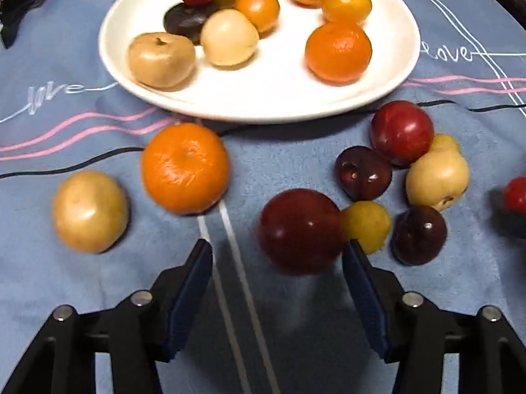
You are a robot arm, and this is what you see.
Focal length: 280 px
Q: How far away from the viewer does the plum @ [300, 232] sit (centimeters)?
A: It's roughly 11.5 cm from the lens.
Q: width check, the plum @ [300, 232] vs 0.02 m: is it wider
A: Yes
